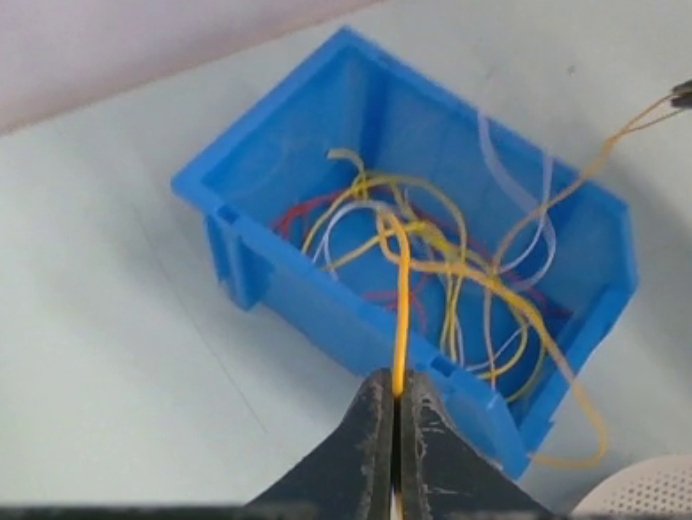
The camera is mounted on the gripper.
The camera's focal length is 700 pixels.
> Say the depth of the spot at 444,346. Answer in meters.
about 0.446 m
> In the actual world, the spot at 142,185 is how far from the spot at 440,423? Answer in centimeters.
about 42.8 cm
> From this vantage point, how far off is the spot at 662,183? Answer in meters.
about 0.533 m
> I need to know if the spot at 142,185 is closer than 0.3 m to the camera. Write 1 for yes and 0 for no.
0
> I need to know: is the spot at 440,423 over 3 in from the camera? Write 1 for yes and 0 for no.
1
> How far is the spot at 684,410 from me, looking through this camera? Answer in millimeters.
about 442 mm
